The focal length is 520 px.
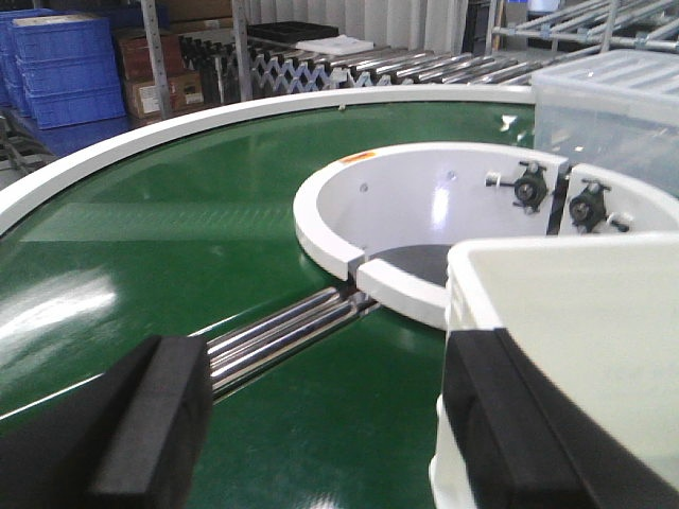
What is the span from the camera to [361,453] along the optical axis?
1.610 feet

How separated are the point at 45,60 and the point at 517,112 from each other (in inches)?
92.33

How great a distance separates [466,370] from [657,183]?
1.059 meters

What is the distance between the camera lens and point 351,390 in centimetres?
56.0

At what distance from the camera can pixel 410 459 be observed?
0.483 meters

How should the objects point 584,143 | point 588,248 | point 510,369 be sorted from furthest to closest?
point 584,143 > point 588,248 > point 510,369

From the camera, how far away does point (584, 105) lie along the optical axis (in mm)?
1032

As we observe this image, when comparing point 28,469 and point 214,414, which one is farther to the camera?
point 214,414

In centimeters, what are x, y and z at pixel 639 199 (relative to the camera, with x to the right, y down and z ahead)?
(52.9, -5.5, 88.8)

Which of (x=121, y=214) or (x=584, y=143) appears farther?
(x=584, y=143)

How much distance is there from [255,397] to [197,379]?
1.549 ft

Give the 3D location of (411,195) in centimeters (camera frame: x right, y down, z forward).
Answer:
(18.8, -8.0, 114.4)

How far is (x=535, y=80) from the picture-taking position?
3.553ft

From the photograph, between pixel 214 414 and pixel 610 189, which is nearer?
pixel 214 414

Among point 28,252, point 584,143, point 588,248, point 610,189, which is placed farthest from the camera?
point 584,143

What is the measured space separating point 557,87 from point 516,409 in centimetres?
111.2

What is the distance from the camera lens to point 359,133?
1.360 m

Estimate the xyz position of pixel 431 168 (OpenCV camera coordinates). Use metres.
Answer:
(0.229, -0.139, 1.132)

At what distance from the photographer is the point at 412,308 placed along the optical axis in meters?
0.645

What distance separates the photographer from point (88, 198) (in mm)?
1038

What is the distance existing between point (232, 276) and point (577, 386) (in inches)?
19.16

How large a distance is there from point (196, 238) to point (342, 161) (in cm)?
34.6

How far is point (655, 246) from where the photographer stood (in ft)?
1.222
